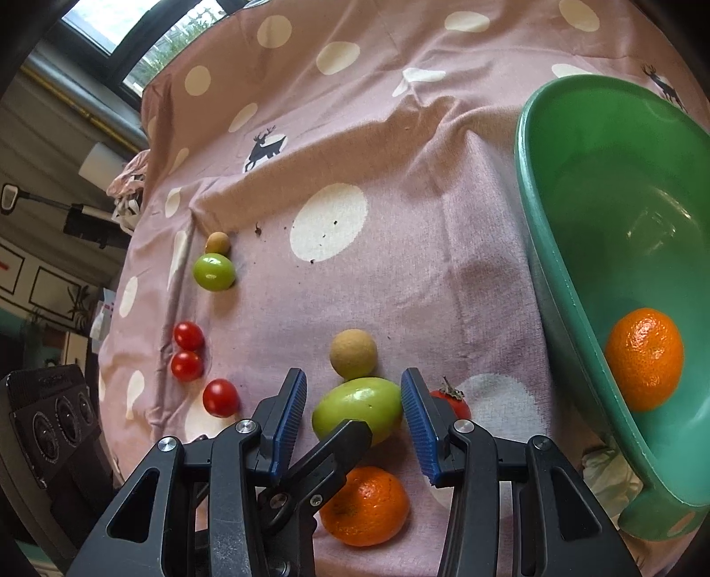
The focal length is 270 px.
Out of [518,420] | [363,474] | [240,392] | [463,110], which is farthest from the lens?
[240,392]

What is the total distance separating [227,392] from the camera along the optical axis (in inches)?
6.80

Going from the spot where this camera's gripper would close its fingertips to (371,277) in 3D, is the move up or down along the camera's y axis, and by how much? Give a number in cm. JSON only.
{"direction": "up", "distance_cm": 5.4}

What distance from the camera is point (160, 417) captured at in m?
0.184

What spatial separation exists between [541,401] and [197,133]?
65.4 centimetres

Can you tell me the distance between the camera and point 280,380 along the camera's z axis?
17.5cm

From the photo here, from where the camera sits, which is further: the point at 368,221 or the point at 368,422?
the point at 368,221

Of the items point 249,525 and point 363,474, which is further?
point 363,474

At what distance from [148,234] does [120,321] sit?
15.8 centimetres

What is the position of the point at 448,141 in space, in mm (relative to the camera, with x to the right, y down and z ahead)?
(60, -103, 143)

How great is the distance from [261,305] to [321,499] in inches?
6.17

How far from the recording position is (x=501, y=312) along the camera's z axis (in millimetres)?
106

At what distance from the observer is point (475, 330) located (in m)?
0.115

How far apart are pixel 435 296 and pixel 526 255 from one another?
0.171 ft

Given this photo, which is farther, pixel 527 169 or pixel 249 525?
pixel 527 169

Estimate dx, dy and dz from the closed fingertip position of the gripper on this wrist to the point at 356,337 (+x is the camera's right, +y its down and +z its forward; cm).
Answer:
(0.0, -2.0, 1.2)

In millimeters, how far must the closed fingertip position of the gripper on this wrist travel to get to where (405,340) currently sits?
35

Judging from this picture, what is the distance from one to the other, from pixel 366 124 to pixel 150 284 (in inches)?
13.47

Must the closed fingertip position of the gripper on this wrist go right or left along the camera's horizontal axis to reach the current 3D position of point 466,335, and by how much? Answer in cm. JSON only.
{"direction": "right", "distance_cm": 5.1}

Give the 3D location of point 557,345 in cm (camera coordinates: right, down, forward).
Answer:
(7.7, 1.5, 8.3)

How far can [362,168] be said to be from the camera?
0.200m

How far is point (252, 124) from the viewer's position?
336mm

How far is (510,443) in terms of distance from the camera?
6.9 centimetres

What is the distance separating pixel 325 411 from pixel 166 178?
0.601 m

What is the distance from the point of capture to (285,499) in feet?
0.223

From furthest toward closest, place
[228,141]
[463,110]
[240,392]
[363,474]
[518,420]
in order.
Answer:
[228,141] → [240,392] → [463,110] → [363,474] → [518,420]

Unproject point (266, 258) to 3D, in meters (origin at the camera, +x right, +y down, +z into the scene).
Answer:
(-0.073, -0.039, 0.221)
